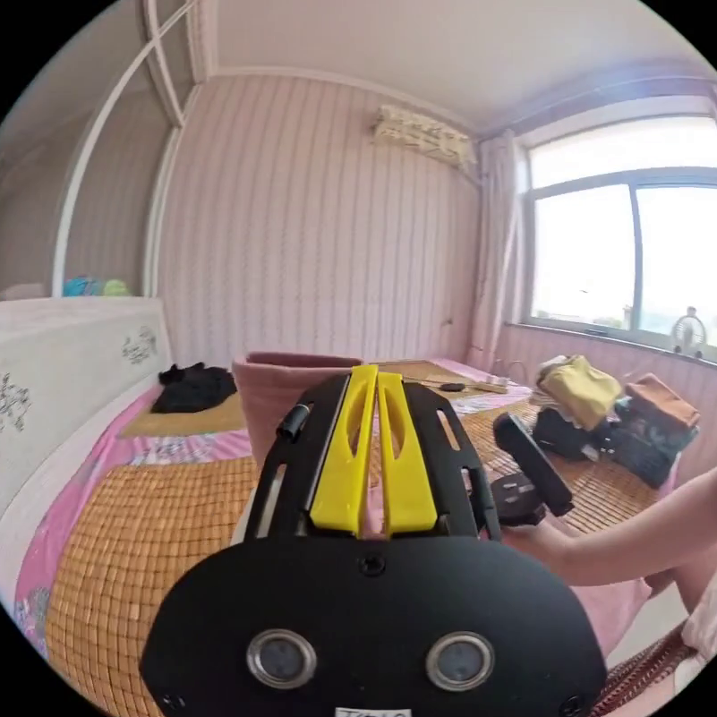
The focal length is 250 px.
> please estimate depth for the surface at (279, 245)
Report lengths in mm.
1755 millimeters
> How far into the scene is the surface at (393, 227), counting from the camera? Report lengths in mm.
2030 millimeters
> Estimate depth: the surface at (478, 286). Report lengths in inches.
94.5 inches
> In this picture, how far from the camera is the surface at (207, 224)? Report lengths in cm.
152.5 centimeters
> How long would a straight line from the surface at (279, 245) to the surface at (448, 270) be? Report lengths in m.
1.592 meters
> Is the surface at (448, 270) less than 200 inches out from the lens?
yes
